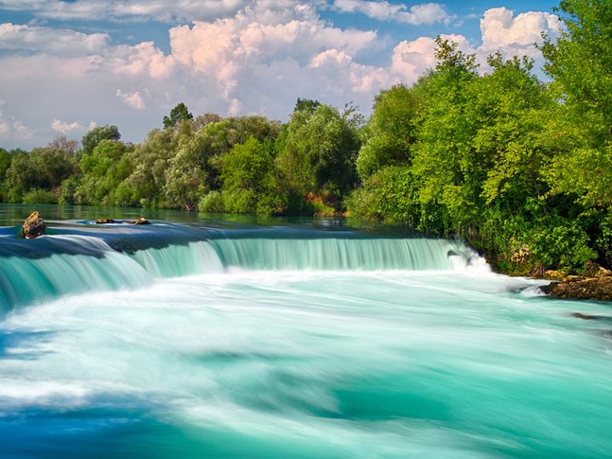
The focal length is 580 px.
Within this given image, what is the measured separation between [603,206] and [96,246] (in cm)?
1503

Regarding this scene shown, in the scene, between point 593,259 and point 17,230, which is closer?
point 593,259

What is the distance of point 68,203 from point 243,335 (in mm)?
61229

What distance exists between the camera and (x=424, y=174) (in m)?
21.8

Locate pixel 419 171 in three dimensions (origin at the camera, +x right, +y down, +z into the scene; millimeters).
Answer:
(4137, -2105, 21277)

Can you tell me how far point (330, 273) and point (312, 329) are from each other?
8887 mm

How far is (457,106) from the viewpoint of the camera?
65.2 feet

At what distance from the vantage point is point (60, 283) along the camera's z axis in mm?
13598

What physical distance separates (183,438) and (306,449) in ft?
4.43

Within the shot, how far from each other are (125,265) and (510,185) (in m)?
11.9

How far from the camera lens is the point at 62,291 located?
13459mm

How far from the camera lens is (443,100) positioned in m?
21.0

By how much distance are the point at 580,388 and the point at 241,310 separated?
737 centimetres

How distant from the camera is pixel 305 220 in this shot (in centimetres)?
3772

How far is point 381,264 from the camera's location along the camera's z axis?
857 inches

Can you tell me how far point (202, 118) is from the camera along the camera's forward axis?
60.1 meters

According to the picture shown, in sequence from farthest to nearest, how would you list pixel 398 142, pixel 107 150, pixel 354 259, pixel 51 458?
pixel 107 150, pixel 398 142, pixel 354 259, pixel 51 458

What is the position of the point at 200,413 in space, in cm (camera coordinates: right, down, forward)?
(-131, 226, 714)

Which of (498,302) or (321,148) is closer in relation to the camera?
(498,302)

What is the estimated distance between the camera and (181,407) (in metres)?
7.30

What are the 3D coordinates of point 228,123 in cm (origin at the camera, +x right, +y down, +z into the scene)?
(-758, -1035, 5666)

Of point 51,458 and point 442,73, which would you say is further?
point 442,73

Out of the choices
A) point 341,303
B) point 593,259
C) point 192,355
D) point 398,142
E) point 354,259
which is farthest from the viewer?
point 398,142
